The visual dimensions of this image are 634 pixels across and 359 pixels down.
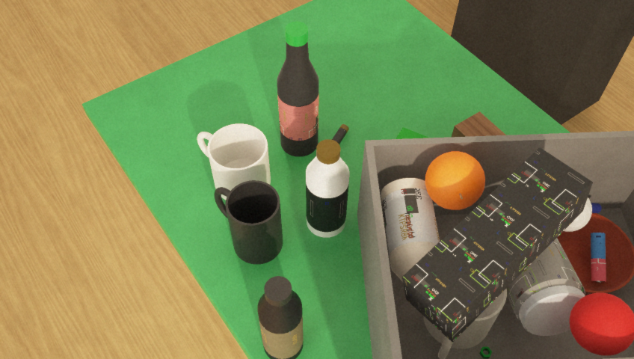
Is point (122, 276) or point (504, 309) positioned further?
point (122, 276)

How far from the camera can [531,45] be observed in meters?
1.865

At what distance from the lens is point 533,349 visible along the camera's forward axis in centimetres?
79.3

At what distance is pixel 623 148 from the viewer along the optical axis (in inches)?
31.68

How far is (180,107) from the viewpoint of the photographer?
1.039 m

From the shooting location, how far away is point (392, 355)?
61.6 centimetres

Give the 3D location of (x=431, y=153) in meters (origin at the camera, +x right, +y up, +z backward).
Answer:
(0.145, 0.033, -0.793)

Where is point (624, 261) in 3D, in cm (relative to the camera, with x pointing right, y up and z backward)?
(41.6, -11.1, -84.1)

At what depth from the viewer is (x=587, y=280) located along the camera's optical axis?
847 millimetres

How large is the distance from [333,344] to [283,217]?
206 mm

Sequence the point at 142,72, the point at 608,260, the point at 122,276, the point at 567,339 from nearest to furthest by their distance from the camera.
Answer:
the point at 567,339, the point at 608,260, the point at 122,276, the point at 142,72

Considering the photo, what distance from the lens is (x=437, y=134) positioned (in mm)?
1007

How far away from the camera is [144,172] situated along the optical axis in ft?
3.146

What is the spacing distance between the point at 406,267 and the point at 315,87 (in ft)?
0.970

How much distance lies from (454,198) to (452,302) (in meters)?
0.153

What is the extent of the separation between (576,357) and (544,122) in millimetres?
402

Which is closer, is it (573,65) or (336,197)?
(336,197)

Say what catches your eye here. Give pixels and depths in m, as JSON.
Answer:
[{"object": "ball", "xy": [602, 324], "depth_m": 0.647}, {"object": "battery", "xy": [598, 257], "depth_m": 0.833}, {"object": "box", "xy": [496, 242], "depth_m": 0.655}, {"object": "bottle", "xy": [297, 95], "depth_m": 0.867}]
